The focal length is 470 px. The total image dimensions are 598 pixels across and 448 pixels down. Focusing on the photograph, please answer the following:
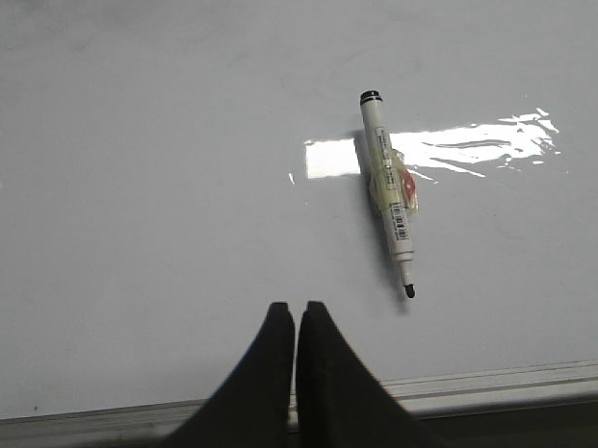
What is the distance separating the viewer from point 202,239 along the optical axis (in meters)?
0.312

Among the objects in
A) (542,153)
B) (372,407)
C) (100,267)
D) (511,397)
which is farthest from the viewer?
(542,153)

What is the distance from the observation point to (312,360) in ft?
0.288

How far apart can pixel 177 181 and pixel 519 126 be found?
0.243 metres

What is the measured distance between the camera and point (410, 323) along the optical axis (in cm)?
29.3

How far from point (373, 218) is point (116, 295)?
0.172 m

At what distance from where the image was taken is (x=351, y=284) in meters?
0.301

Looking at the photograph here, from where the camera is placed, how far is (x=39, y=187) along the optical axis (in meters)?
0.326

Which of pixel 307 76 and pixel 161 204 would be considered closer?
pixel 161 204

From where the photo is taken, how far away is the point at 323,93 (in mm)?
350

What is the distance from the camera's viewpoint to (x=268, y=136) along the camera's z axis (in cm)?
33.8

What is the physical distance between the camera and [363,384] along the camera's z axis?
3.15 inches

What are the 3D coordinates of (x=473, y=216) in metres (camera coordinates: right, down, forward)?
(0.115, -0.005, 0.315)

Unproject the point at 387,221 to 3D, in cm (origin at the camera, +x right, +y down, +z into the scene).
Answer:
(5.5, -0.2, 29.5)

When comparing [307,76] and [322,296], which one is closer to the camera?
[322,296]

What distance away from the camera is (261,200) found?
0.321m

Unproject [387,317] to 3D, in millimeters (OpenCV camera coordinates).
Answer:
(54, 57, 294)

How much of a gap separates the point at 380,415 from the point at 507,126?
31.4cm

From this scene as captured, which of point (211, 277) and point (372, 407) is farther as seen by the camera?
point (211, 277)

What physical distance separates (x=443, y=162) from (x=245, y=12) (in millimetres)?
198

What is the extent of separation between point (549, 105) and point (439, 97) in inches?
3.06

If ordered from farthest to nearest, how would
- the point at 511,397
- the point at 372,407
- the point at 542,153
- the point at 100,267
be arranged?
the point at 542,153 > the point at 100,267 > the point at 511,397 > the point at 372,407

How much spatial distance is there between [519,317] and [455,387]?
0.060 meters
